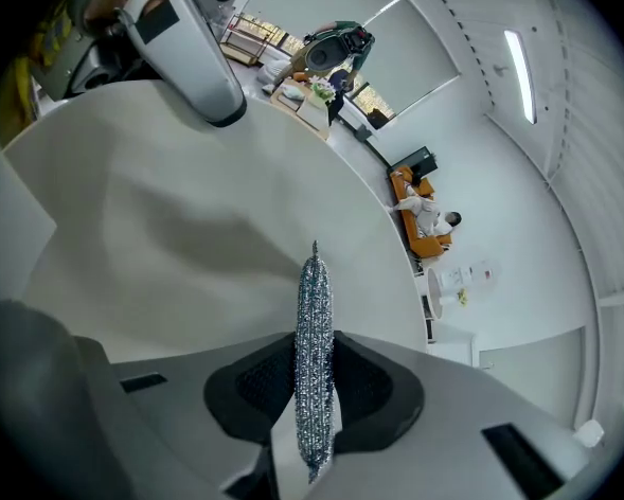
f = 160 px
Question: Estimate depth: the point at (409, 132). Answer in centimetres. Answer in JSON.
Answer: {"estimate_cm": 246.0}

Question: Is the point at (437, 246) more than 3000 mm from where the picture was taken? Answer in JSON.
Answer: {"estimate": false}

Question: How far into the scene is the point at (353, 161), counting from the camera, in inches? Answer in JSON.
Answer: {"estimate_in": 88.7}

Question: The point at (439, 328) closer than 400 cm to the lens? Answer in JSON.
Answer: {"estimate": true}

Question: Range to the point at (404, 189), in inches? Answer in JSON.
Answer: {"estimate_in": 95.3}

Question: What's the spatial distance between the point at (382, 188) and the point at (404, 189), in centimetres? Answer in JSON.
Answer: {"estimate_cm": 37.0}

